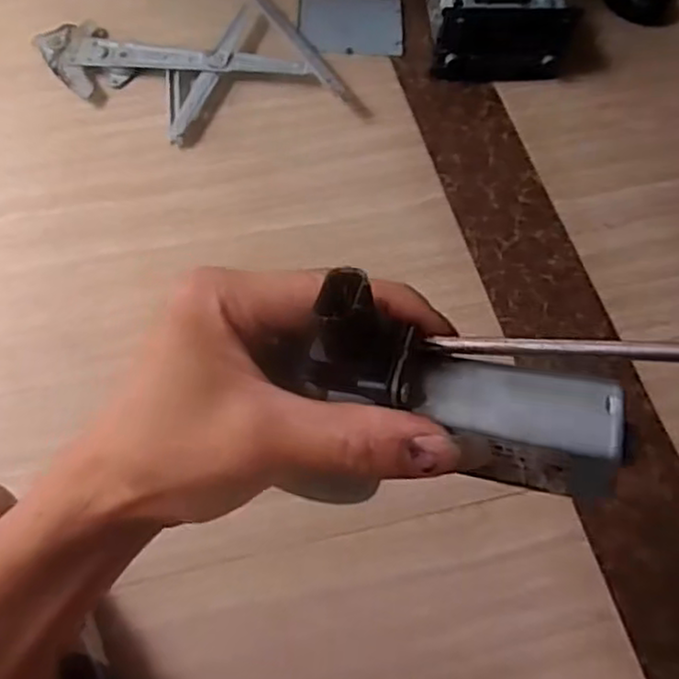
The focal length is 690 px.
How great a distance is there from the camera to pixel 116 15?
1119 mm

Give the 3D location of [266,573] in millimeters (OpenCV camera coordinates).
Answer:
(-87, 265, 820)

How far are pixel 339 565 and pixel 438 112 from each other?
696 mm

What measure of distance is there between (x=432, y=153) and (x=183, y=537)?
0.64 meters

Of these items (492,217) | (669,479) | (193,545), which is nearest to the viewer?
(193,545)

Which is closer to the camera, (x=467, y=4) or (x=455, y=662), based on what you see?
(x=455, y=662)

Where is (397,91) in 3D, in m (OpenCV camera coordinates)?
(0.094, -0.404, 1.089)

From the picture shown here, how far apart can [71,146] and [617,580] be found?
95.1 cm

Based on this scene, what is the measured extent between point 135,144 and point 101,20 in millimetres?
277

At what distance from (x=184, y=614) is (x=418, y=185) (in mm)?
647

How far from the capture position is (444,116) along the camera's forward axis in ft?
3.59

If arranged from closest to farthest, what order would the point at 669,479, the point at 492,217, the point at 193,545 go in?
the point at 193,545, the point at 669,479, the point at 492,217

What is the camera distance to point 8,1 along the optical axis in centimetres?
113.1

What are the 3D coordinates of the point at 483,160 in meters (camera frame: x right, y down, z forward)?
(0.215, -0.274, 1.040)

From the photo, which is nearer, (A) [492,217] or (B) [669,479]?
(B) [669,479]

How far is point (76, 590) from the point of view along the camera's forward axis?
0.26m

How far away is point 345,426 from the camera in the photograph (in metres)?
0.22

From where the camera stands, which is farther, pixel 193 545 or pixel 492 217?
pixel 492 217

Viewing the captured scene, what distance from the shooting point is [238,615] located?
2.590 feet

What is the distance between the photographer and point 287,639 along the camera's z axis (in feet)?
2.61

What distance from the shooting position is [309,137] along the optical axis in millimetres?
1047

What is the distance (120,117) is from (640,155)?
2.695ft

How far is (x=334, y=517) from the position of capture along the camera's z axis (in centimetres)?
87.8
